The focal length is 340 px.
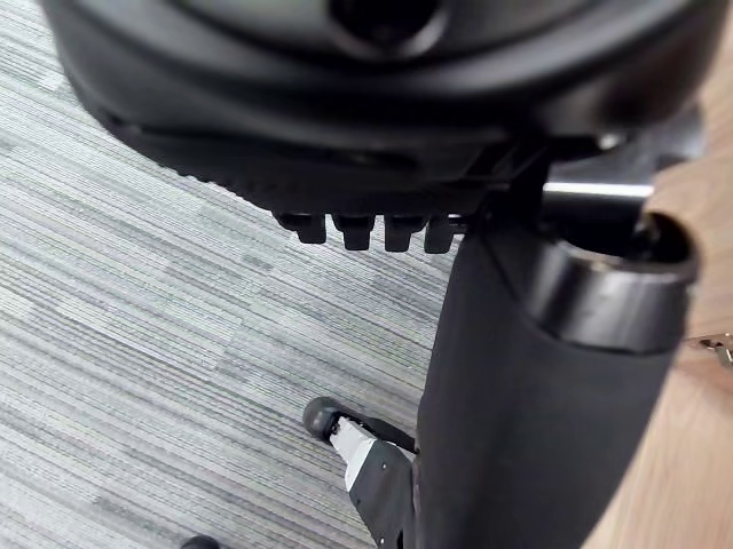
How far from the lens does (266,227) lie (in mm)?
555

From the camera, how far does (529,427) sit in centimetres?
5.0

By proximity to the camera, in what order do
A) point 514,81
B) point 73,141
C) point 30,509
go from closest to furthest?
point 514,81
point 30,509
point 73,141

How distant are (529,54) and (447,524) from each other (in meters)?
0.078

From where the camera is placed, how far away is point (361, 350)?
0.529 m

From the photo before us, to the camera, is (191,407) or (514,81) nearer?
(514,81)

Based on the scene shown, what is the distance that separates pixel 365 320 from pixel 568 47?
20.11 inches

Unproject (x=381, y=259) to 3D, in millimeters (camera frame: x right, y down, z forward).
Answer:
(0, -53, 563)

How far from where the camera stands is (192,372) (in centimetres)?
49.8

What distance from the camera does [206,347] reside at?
1.665 feet

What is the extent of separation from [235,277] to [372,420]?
0.304 meters

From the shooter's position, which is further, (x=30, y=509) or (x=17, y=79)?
(x=17, y=79)

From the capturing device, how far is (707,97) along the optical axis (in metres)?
0.218

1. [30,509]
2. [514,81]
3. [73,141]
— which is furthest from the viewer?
[73,141]

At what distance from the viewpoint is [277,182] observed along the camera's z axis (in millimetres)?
60

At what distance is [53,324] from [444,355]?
64.6 cm

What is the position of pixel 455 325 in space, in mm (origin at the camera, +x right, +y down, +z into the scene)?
(15, 7, 68)

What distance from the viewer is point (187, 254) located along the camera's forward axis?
1.749 ft

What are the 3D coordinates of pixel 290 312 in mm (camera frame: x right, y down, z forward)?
(-143, 34, 531)

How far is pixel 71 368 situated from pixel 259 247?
312 millimetres

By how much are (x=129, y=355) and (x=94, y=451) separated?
13.4cm

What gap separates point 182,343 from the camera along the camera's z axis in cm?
50.5

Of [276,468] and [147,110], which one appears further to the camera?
[276,468]
